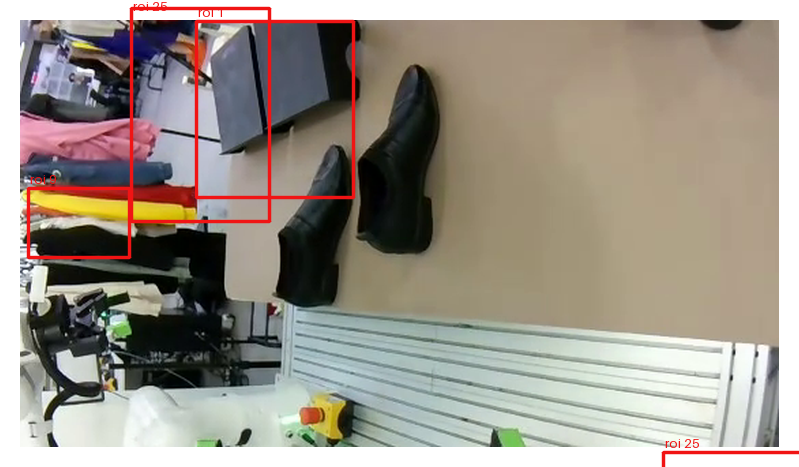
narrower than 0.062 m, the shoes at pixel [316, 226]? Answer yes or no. no
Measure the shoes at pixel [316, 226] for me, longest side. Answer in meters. roughly 0.266 m
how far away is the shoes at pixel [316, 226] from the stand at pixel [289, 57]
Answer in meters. roughly 0.331 m
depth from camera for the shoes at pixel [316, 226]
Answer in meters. roughly 0.786 m
